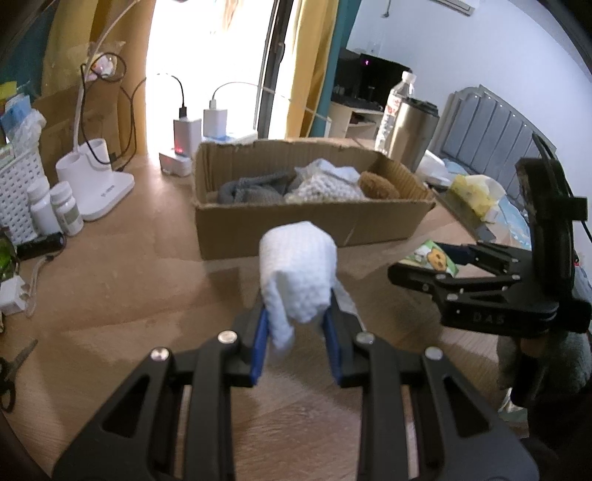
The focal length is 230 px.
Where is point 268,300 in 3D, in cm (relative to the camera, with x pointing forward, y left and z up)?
(9.9, 1.2, -2.8)

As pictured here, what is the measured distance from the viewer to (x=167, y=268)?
0.184 m

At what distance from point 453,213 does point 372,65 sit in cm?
173.0

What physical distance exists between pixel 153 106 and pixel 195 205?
1209 millimetres

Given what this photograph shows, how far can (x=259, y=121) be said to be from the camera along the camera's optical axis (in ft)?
3.814

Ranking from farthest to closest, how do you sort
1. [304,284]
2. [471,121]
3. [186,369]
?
[471,121] → [304,284] → [186,369]

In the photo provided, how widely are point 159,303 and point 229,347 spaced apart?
12.4 centimetres

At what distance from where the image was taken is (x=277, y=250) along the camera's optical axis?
11.6 centimetres

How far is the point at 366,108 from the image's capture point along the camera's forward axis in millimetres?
1183

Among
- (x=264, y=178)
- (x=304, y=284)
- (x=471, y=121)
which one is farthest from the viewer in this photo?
(x=471, y=121)

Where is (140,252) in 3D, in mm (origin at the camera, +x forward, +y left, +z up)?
(189, 153, -14)

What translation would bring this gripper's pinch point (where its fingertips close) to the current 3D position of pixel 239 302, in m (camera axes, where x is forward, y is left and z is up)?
(0.047, 0.044, -0.017)

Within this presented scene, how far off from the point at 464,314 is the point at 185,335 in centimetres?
18.9

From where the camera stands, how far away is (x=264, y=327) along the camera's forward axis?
9.1cm

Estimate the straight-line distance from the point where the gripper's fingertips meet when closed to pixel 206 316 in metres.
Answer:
0.079

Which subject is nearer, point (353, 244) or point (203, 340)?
point (203, 340)

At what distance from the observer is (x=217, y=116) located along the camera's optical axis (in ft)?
1.084

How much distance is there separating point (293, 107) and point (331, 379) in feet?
3.347

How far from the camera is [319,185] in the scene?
0.210m

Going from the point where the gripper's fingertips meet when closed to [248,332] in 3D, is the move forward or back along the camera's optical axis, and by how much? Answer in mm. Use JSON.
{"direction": "back", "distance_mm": 50}

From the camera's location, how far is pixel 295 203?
169 millimetres

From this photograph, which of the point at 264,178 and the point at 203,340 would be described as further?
the point at 264,178

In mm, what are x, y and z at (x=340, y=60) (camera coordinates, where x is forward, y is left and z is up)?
(1226, -328, 1270)

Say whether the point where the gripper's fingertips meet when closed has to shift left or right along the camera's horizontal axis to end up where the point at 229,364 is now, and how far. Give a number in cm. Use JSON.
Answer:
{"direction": "left", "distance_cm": 2.2}

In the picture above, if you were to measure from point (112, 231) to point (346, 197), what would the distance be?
0.260 m

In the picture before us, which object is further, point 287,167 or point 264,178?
point 287,167

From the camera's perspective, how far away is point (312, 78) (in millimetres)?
854
